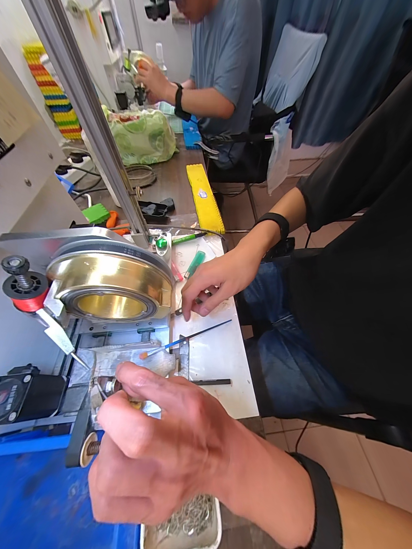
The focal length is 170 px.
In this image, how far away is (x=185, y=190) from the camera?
0.572m

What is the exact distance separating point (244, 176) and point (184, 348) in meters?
1.046

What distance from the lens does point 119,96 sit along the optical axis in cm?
78.0

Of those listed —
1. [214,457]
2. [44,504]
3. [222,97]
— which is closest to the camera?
[214,457]

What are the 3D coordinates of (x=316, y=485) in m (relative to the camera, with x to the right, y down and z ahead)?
(0.099, 0.189, 0.157)

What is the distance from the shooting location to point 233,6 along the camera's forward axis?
0.478 meters

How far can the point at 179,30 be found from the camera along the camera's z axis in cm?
81.9

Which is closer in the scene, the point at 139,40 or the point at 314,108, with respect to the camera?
the point at 139,40

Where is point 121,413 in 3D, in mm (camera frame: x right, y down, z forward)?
(-48, 79, 99)

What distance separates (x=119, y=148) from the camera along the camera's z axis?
589 millimetres

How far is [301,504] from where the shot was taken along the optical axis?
140 mm

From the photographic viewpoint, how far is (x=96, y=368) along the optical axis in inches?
10.35

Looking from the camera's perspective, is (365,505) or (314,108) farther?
(314,108)

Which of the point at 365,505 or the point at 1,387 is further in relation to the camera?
the point at 1,387

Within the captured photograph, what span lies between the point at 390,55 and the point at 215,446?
6.461ft

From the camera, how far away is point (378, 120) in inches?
7.80

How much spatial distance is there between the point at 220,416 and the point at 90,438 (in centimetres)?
11.1

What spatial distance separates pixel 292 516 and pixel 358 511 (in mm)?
63

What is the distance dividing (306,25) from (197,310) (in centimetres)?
148.7

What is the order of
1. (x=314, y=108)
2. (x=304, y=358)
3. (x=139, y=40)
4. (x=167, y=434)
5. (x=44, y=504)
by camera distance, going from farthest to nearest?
(x=314, y=108) > (x=139, y=40) > (x=304, y=358) > (x=44, y=504) > (x=167, y=434)

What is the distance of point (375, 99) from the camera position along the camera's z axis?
117.5 cm

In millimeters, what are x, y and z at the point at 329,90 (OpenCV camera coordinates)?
(798, -1190, 1129)

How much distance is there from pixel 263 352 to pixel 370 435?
0.693 feet
